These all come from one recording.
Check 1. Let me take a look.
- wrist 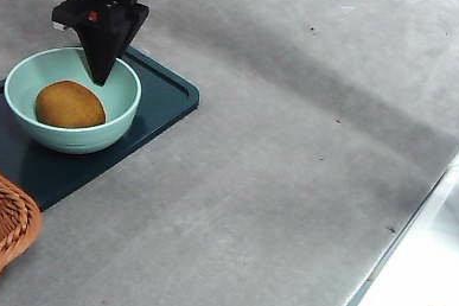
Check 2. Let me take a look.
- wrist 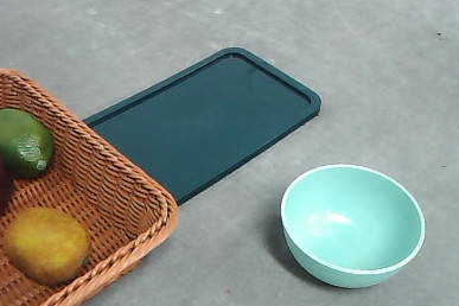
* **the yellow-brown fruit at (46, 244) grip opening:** 7 cm
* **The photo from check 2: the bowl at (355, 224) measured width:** 12 cm
